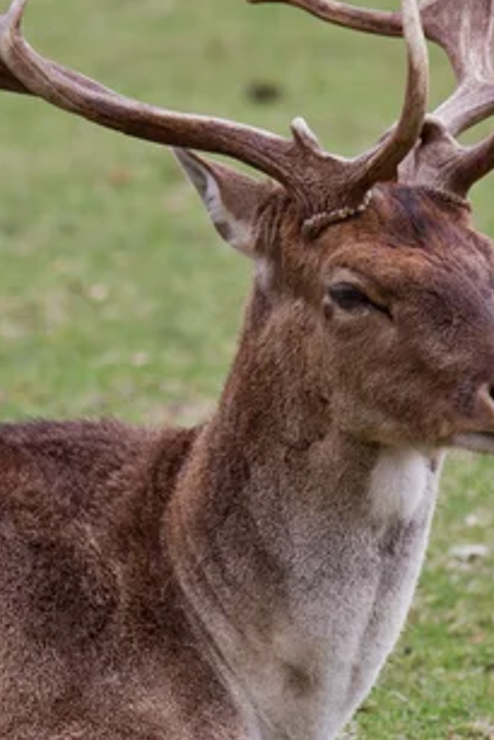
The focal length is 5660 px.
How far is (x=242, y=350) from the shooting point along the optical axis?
559 inches

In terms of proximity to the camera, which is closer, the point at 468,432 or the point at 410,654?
the point at 468,432

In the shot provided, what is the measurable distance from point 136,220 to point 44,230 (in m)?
0.59

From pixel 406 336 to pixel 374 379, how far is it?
7.4 inches

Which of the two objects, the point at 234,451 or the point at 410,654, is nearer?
the point at 234,451

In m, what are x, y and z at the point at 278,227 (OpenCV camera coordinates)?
(0.08, -0.35, 13.89)

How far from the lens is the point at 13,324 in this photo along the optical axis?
2370cm

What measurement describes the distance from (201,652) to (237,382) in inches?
29.9

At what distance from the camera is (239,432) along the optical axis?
46.1 ft

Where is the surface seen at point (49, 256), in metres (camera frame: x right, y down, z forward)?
(-0.90, -0.52, 25.86)

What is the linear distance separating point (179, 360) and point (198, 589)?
8792mm

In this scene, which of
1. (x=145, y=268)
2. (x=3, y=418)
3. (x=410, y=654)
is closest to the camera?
(x=410, y=654)

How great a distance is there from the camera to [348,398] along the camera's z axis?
1337 centimetres

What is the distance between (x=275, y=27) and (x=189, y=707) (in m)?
22.1

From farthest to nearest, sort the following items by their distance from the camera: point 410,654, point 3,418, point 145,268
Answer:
point 145,268
point 3,418
point 410,654

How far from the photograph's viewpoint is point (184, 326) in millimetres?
23687

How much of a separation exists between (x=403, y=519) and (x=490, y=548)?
4.84 m

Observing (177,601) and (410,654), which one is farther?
(410,654)

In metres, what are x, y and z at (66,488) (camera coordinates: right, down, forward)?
(-0.46, 0.30, 14.42)

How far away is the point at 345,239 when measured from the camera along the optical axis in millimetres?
13374

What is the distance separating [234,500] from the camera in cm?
1403

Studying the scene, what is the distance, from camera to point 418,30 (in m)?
13.0

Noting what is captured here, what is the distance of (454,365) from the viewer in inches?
507
